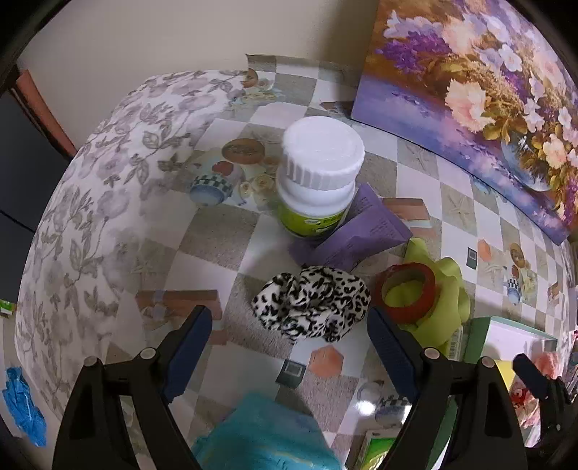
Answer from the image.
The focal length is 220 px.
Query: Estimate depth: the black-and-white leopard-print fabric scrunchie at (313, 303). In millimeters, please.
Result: Roughly 150 mm from the viewpoint.
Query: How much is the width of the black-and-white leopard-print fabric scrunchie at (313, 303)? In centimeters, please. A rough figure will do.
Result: About 5 cm, judging by the image.
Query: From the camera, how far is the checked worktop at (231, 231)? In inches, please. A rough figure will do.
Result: Roughly 8 in from the viewpoint.
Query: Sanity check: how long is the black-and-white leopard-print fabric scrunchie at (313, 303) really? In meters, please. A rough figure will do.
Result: Around 0.09 m, longest side.
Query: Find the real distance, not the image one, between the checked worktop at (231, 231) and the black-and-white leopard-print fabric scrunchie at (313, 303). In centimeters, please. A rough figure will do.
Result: About 11 cm apart.
